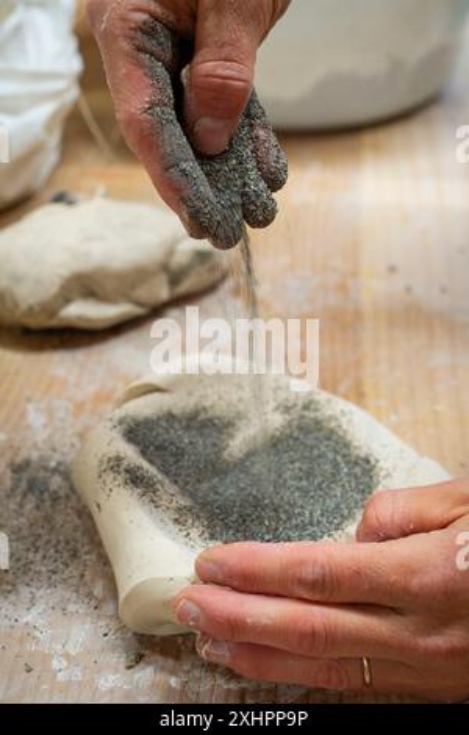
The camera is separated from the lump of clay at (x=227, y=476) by 53cm.
